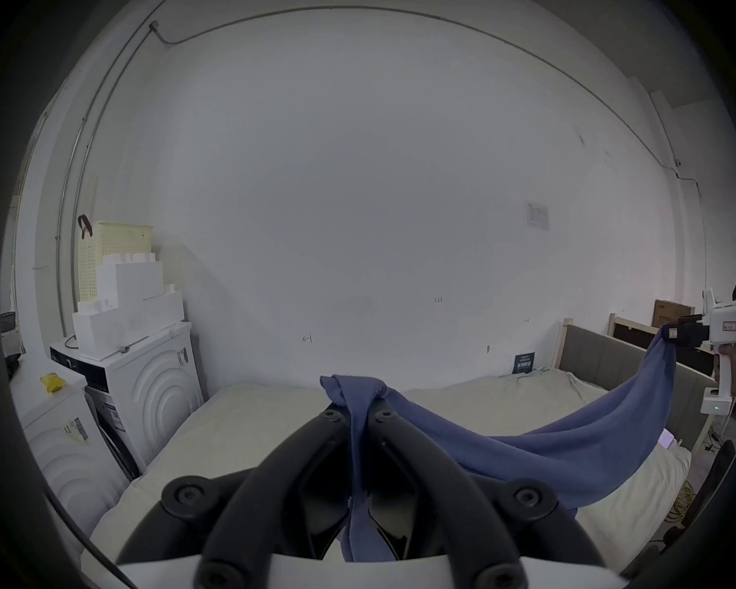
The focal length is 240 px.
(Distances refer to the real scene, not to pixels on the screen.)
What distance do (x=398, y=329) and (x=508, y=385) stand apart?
702 mm

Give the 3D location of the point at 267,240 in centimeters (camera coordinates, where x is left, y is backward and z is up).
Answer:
(47.7, -103.9, 25.7)

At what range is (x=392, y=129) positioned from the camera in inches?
40.12

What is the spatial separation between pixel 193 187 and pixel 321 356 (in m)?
1.157

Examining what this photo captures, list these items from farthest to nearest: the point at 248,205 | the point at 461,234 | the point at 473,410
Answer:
1. the point at 461,234
2. the point at 248,205
3. the point at 473,410

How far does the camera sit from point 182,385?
0.812m

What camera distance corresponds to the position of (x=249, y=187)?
0.994 meters

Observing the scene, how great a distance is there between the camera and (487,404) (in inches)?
36.91

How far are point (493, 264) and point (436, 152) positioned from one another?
664mm

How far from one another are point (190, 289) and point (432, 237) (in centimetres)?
128.7

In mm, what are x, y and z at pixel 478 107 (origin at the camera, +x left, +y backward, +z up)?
(-685, -1035, 1142)

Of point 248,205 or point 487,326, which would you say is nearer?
point 248,205

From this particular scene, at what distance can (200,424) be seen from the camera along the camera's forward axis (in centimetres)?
67.9

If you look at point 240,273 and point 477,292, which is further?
point 477,292

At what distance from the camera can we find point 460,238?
1124 mm

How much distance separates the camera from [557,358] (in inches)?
47.36

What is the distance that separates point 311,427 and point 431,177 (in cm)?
123.2

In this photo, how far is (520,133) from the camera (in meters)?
1.078

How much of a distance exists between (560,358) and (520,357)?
31.7 centimetres

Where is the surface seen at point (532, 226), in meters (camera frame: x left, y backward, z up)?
(-0.982, -1.155, 0.408)

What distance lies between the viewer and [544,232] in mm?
1168

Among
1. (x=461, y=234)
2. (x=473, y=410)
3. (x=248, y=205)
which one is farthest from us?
(x=461, y=234)
